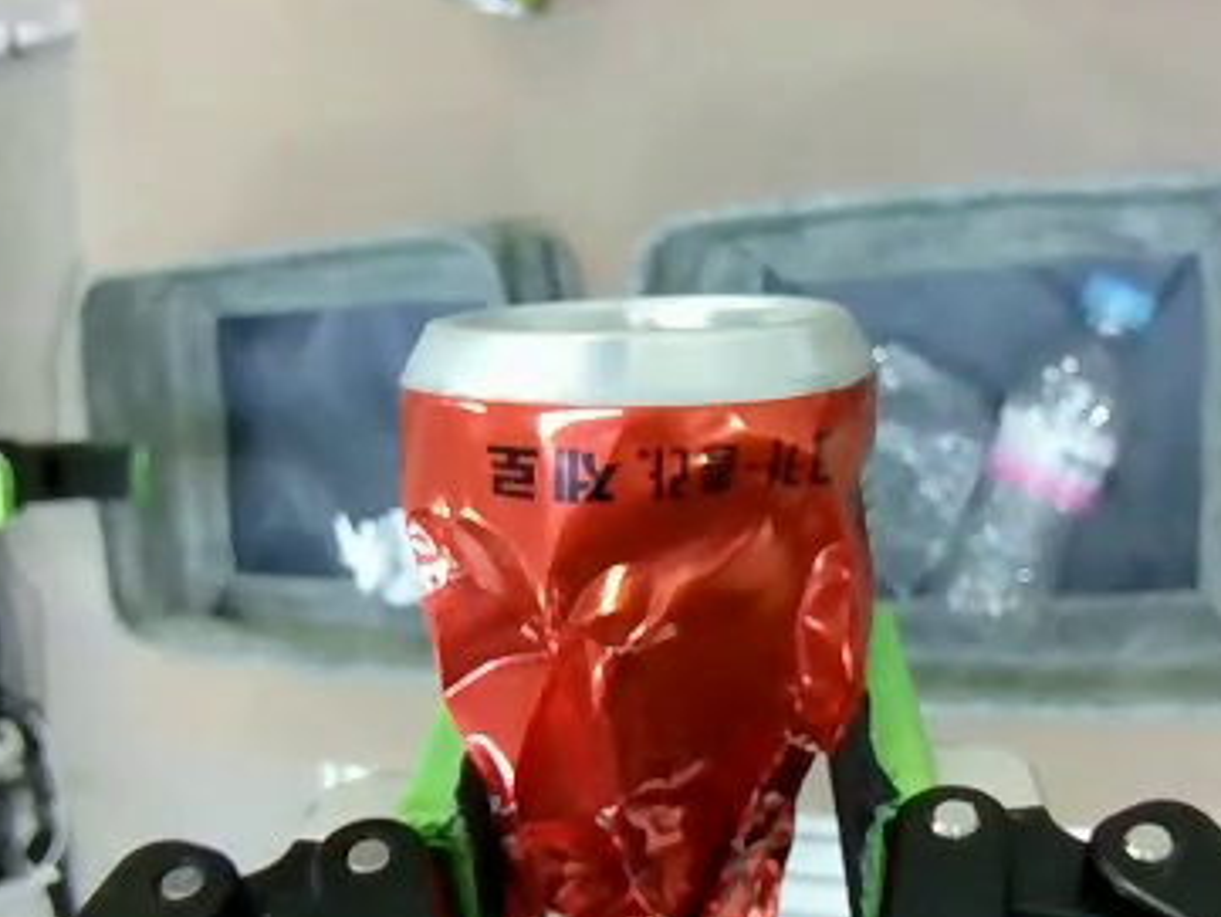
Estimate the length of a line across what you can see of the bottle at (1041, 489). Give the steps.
Actual size ≈ 16.3 cm
Edge pixels: (999, 625), (1108, 276)
Size in pixels = sqrt((1108 - 999)^2 + (625 - 276)^2) = 366 px
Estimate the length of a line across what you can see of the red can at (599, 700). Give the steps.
Actual size ≈ 4.1 cm
Edge pixels: (448, 700), (857, 700)
Size in pixels = 857 - 448 = 409 px
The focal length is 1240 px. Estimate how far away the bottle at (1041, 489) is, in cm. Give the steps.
Distance from the camera = focal length * actual size / size in pixels = 1240 * 16.3 / 366 = 55.2 cm
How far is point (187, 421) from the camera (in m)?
0.734
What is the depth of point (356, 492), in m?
0.699
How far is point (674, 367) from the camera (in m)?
0.111
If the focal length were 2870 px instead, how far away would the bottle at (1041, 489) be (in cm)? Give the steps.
Distance from the camera = focal length * actual size / size in pixels = 2870 * 16.3 / 366 = 127.8 cm
